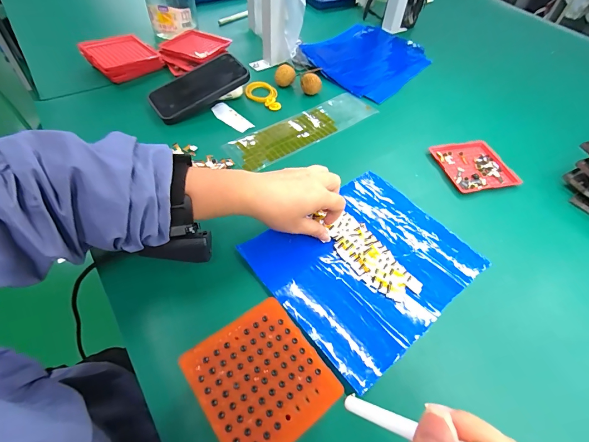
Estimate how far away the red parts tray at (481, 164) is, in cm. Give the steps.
Opposite edges: (428, 148), (521, 183)
Actual span ~ 15.1 cm
Span in the image = sqrt((521 - 428)**2 + (183 - 148)**2) = 99 px
Focal length ~ 320 px
Distance from the camera = focal length * actual span / span in the image = 320 * 15.1 / 99 = 48.8 cm
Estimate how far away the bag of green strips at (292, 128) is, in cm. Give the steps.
Opposite edges: (234, 160), (367, 103)
Actual span ~ 23.2 cm
Span in the image = sqrt((367 - 234)**2 + (160 - 103)**2) = 145 px
Distance from the camera = focal length * actual span / span in the image = 320 * 23.2 / 145 = 51.2 cm
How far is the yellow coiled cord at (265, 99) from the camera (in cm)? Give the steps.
Opposite edges: (245, 86), (281, 106)
Actual span ~ 7.1 cm
Span in the image = sqrt((281 - 245)**2 + (106 - 86)**2) = 41 px
Distance from the camera = focal length * actual span / span in the image = 320 * 7.1 / 41 = 55.4 cm
